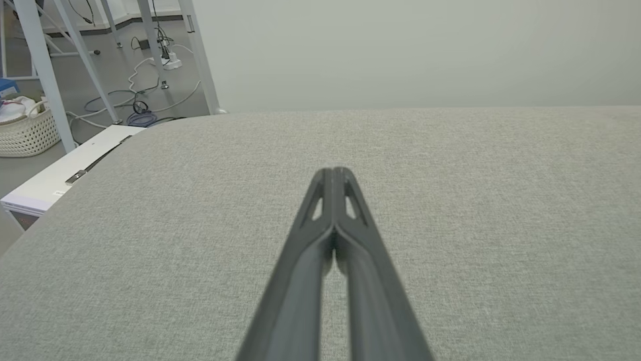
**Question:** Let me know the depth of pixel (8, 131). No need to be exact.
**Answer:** About 1084 mm

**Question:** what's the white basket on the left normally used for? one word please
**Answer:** storage

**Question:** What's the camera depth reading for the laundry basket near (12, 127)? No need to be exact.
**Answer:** About 1077 mm

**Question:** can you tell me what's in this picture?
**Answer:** a dark grey gripper points out over an empty grey fabric-like surface, with a white basket, metal legs and some cables on the floor at the upper left.

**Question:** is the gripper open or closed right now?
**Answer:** the gripper is closed, with its fingertips together.

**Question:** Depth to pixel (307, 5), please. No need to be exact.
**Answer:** About 592 mm

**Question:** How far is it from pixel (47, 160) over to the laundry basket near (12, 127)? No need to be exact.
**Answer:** About 157 mm

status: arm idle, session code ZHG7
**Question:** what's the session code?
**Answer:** the session code is ZHG7.

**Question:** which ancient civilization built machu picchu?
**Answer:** the inca

